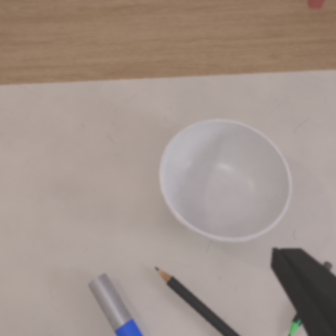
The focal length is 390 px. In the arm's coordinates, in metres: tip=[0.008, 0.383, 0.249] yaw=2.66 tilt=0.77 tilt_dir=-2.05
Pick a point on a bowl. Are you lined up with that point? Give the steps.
Bowl: pixel (224, 180)
Where the gripper would land, going straight down: (133, 323)
Offset right in the image ≈ 0.105 m
Offset up in the image ≈ 0.149 m
Image right, in the arm's axes = (cos(yaw), sin(yaw)) = (cos(2.66), sin(2.66)) = (-0.886, 0.463)
Image up, in the arm's axes = (-sin(yaw), cos(yaw)) = (-0.463, -0.886)
Move = offset right × image right + offset up × image up = 0.105 × (-0.886, 0.463) + 0.149 × (-0.463, -0.886) = (-0.162, -0.083) m
Target = tip + move = (0.008, 0.383) + (-0.162, -0.083) = (-0.154, 0.300) m
Length of the move = √((-0.162)² + (-0.083)²) = 0.182 m
Lined up (within 0.02 m)? 0.182 ≥ 0.02, so no
